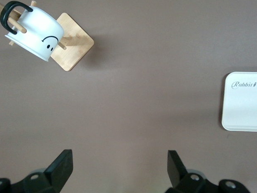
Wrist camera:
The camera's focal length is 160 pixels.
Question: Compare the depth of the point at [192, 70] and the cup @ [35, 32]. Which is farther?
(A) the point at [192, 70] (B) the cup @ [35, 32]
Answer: (A)

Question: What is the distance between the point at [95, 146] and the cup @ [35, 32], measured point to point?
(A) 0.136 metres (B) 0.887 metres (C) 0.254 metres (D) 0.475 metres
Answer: (D)

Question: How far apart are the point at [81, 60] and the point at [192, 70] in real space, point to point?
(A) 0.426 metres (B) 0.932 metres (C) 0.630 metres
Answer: (A)

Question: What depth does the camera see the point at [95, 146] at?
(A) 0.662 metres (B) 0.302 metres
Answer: (A)

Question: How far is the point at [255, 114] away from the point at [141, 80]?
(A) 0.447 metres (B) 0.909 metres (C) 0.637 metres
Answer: (A)

